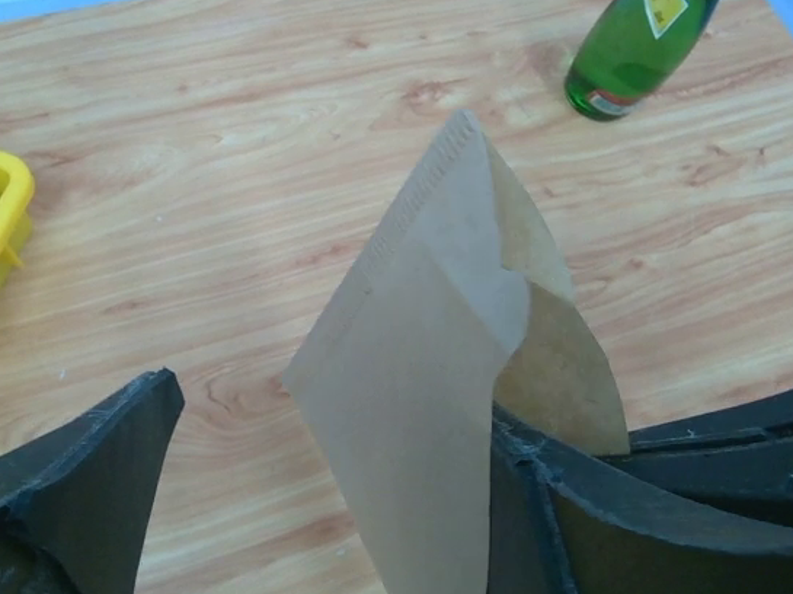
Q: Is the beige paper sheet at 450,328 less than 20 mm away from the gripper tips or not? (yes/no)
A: no
